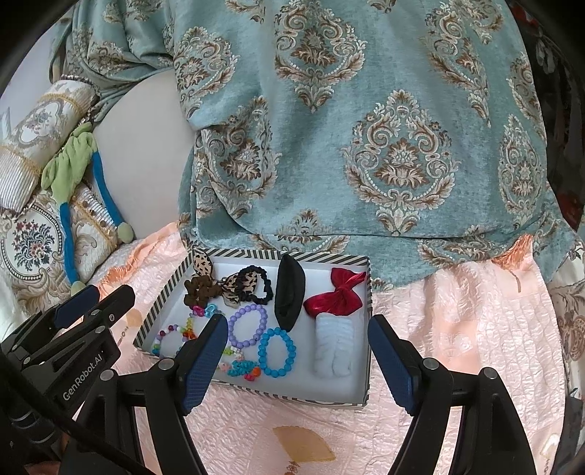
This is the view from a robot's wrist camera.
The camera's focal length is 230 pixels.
- How much distance separates the camera from pixel (438, 124)?
- 28.1 centimeters.
- Report the depth difference of pixel (310, 229) with respect to pixel (262, 326).
- 10.9 centimeters.
- please estimate depth for pixel (465, 325)
- 24.7 centimeters.
